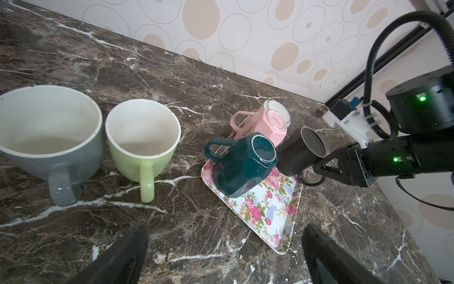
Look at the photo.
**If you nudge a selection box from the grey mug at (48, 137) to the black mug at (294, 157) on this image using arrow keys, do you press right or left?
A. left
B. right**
B.

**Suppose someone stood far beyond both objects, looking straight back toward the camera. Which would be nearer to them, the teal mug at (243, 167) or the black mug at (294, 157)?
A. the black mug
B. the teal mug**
A.

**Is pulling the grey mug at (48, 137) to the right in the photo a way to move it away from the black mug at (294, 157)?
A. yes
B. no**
B.

